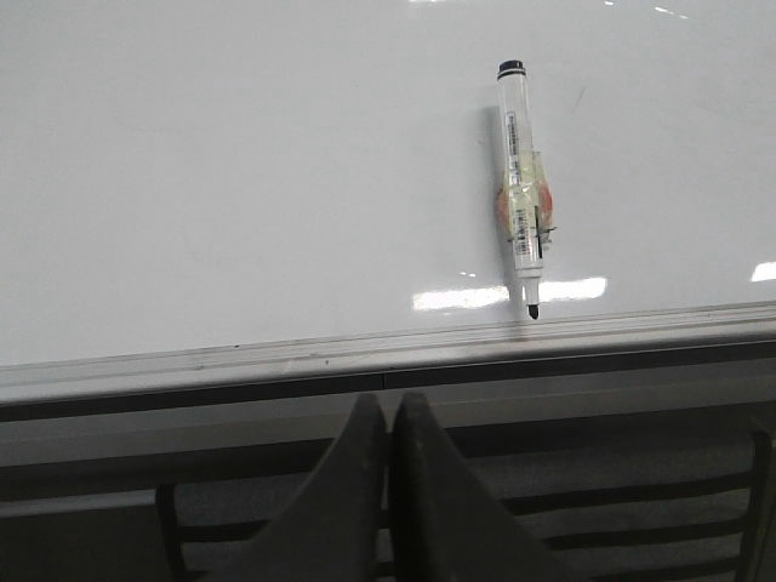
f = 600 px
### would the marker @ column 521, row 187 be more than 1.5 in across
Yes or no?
no

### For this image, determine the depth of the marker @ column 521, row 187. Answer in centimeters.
30.8 cm

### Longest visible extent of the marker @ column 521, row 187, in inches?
5.3 in

